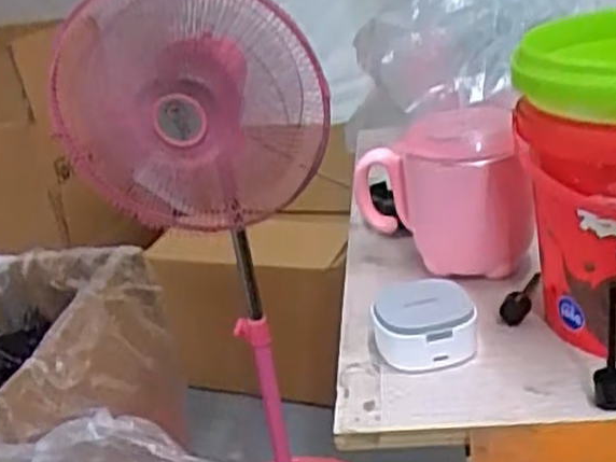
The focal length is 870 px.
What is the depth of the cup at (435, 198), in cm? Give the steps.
Edge pixels: (353, 193), (531, 193)
Real size ≈ 11.4 cm
Size in the image = 531 - 353 = 178 px
Depth = focal length * real size / size in the image = 870 * 11.4 / 178 = 55.7 cm
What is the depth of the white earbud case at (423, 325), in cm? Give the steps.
Edge pixels: (372, 325), (477, 326)
Real size ≈ 5.8 cm
Size in the image = sqrt((477 - 372)^2 + (326 - 325)^2) = 105 px
Depth = focal length * real size / size in the image = 870 * 5.8 / 105 = 48.1 cm
